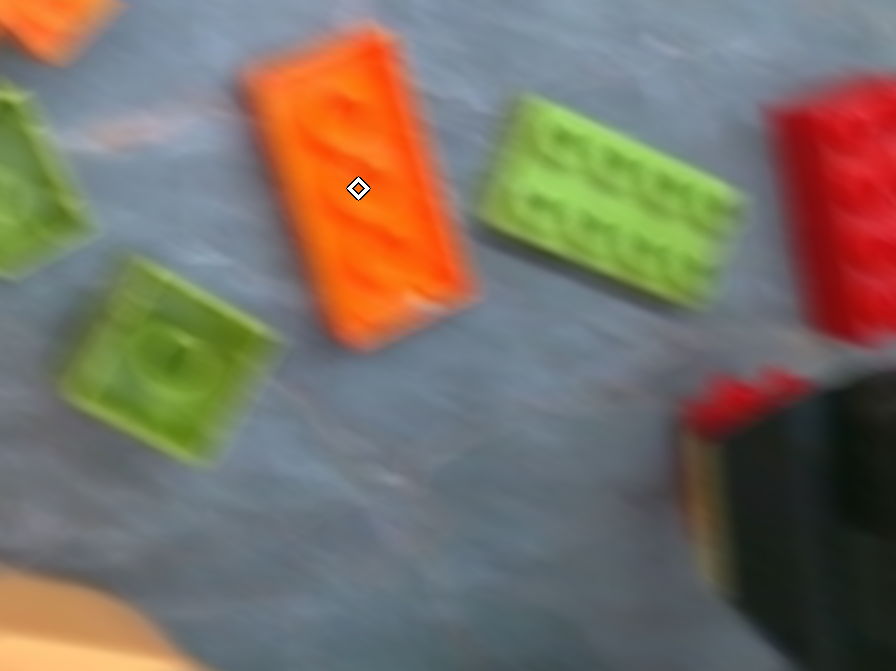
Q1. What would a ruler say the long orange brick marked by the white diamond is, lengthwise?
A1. It's 65 mm long.

